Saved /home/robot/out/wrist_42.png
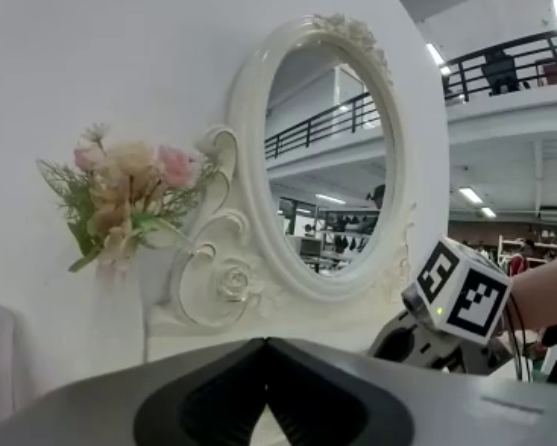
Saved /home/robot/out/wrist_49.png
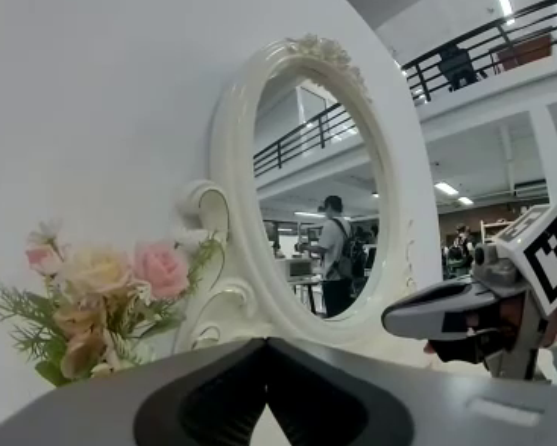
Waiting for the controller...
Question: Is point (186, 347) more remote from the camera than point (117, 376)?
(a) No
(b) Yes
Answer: (b)

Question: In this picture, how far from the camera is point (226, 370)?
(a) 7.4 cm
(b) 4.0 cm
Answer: (a)

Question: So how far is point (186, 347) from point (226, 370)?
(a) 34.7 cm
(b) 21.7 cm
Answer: (b)

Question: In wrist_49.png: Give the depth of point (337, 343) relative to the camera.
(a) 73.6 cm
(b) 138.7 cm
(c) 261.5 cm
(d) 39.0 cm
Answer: (d)

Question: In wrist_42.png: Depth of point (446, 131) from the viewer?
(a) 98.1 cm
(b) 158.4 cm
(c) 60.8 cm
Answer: (a)

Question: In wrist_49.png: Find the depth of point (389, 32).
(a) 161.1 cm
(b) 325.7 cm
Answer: (b)

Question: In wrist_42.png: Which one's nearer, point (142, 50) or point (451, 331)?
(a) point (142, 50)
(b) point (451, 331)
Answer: (b)

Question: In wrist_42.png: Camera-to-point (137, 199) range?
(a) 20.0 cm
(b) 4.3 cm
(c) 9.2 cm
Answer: (a)

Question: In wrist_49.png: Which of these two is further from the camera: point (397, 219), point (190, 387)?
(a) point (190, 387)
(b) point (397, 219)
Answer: (b)

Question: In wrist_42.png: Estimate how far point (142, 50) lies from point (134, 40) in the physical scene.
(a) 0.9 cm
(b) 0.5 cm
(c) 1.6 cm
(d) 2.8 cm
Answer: (d)

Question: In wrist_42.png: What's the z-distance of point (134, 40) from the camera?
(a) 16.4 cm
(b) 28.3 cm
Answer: (b)

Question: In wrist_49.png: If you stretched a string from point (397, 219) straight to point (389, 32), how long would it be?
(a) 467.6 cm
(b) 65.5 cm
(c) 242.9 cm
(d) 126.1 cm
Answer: (a)

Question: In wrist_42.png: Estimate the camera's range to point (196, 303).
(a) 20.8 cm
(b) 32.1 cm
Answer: (b)

